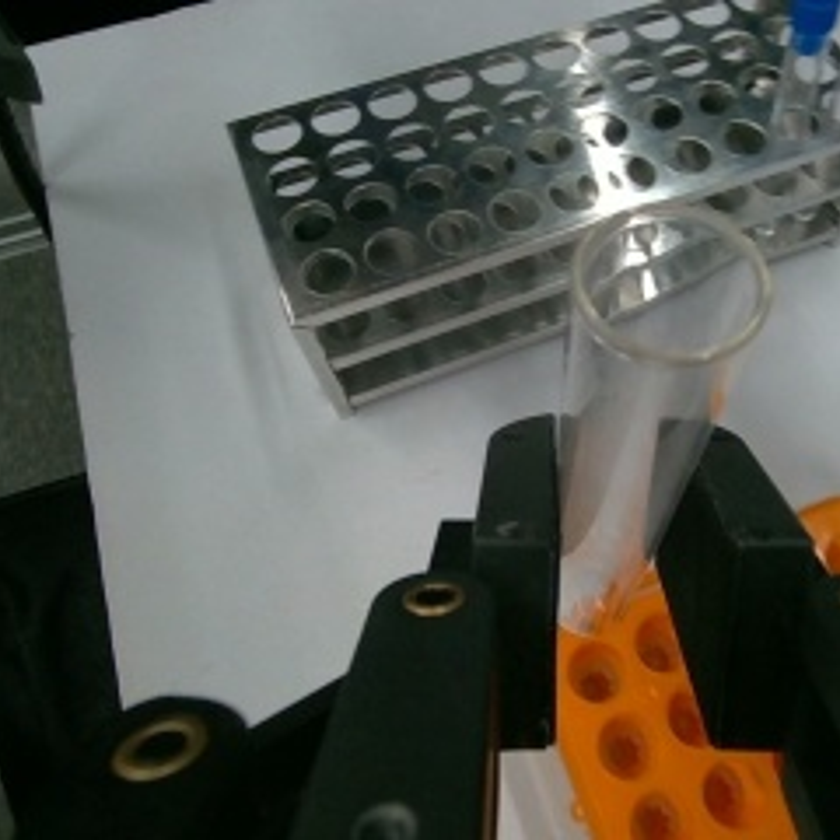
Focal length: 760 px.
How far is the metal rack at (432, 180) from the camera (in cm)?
28.8
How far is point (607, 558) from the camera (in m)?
0.095
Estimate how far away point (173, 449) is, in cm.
31.4
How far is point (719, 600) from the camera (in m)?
0.077
